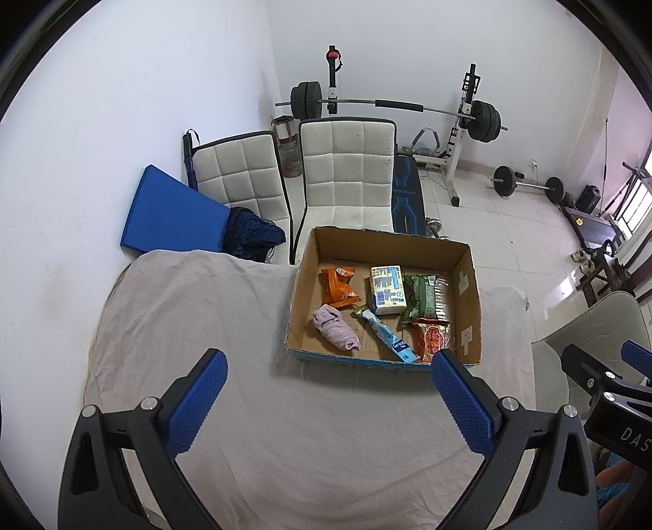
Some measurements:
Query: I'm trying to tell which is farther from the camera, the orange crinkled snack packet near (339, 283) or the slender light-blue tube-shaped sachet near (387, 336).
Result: The orange crinkled snack packet
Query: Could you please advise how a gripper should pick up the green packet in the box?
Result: Please grip it gently by an edge so that the packet and its contents aren't crushed.
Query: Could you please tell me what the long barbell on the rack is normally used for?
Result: It is normally used for weightlifting and strength training.
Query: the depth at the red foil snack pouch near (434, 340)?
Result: 41.9 cm
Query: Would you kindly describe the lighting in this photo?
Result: Bright and fairly even
